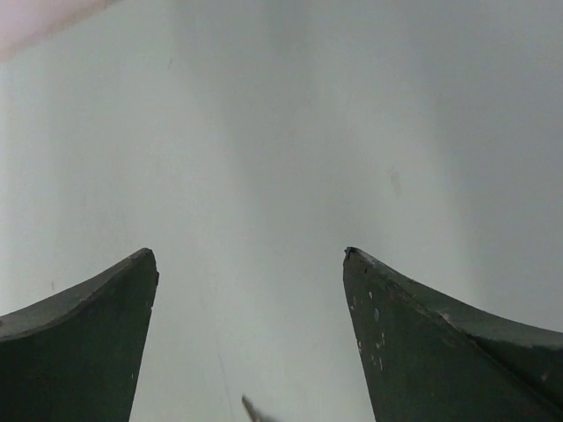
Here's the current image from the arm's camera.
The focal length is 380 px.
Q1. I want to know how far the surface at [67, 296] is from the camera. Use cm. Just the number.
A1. 9.1

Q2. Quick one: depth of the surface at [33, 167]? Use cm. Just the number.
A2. 45.1

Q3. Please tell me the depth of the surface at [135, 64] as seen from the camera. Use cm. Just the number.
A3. 42.9

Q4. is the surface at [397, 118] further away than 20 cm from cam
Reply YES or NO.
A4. YES

